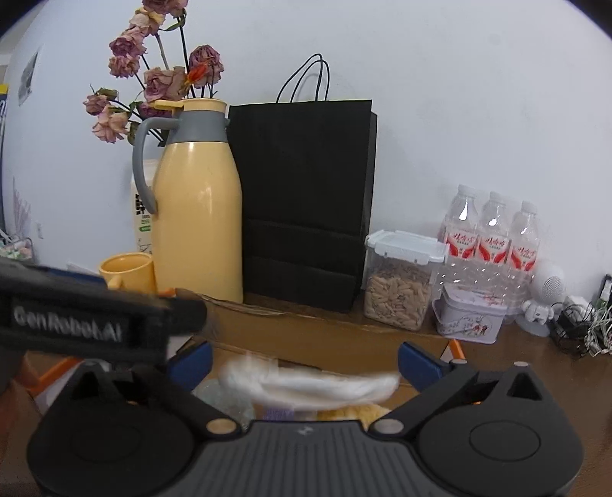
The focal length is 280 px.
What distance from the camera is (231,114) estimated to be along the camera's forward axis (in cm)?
42.8

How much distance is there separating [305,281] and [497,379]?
1.291 ft

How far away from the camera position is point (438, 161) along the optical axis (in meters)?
0.436

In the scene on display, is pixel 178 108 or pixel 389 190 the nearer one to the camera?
pixel 178 108

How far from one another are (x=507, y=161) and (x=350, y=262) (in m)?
0.352

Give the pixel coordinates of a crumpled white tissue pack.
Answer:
(306, 384)

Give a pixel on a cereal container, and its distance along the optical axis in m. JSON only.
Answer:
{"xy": [399, 283], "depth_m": 0.394}

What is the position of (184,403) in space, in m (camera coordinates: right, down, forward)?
(-0.031, 0.033, 0.063)

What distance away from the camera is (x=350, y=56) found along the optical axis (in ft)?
1.352

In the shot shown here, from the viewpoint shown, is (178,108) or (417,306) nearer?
(178,108)

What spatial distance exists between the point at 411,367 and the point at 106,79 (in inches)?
42.99

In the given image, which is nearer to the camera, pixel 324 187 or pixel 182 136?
pixel 182 136

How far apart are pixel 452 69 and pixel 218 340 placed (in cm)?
59.0

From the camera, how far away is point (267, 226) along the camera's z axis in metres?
0.461

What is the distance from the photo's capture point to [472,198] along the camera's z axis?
0.410m

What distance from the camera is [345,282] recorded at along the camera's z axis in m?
0.438

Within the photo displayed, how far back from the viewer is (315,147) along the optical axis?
395 millimetres

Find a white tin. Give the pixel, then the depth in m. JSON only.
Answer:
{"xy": [468, 319], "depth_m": 0.372}

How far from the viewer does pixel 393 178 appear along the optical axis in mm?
474

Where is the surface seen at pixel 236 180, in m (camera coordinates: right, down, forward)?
(-0.098, -0.133, 0.372)
